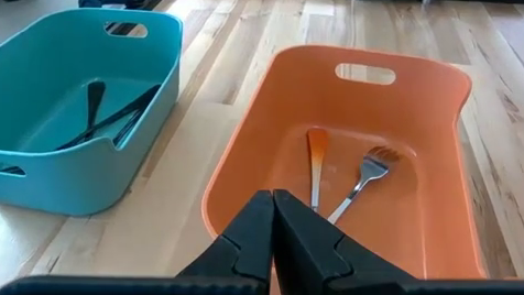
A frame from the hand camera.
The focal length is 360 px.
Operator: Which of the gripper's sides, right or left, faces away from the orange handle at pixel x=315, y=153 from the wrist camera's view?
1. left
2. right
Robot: 1. left
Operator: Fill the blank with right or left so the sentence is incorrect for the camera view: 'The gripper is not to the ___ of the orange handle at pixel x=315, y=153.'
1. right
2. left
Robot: 2. left
